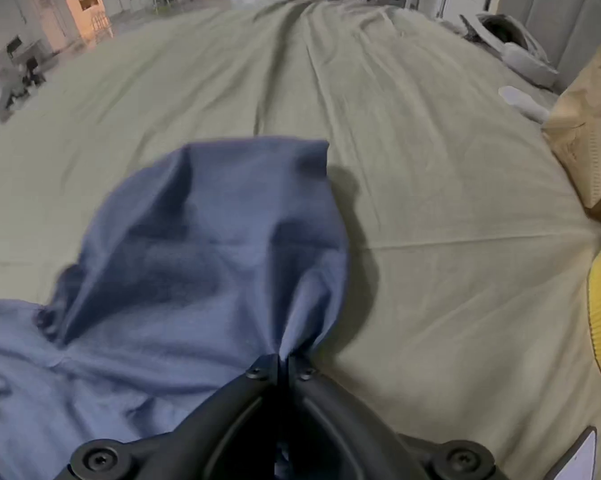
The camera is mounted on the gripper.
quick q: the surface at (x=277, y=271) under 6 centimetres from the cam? No
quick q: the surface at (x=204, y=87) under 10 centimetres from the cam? No
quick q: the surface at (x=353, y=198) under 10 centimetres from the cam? No
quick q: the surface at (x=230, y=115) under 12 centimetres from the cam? No
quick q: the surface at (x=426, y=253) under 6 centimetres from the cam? No
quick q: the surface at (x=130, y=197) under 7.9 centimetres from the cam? No
